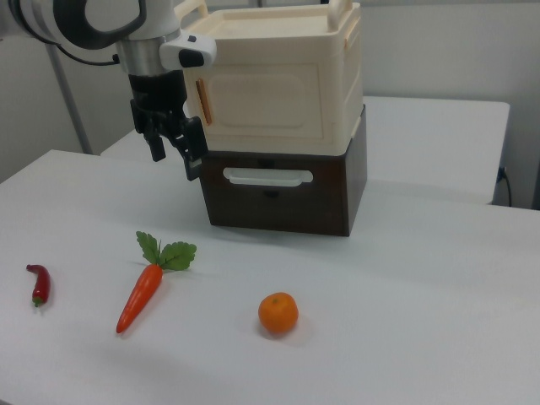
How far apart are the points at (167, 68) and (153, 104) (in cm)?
5.5
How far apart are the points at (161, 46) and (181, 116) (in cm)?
10.7
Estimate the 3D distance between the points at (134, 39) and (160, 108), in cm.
10.0
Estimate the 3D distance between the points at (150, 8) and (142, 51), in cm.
5.5
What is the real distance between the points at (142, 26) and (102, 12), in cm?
7.3
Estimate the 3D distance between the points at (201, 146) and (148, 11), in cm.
19.5
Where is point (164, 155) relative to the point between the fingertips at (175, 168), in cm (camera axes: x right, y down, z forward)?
-2.5, -2.3, 2.9
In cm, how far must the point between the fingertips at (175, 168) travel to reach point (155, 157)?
4.5
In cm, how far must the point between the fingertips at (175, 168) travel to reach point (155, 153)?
4.6
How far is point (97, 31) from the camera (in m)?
0.58
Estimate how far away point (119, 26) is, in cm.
59.2
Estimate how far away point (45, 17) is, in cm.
57.1
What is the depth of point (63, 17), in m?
0.56
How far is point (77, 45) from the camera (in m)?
0.59
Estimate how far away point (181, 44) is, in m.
0.67
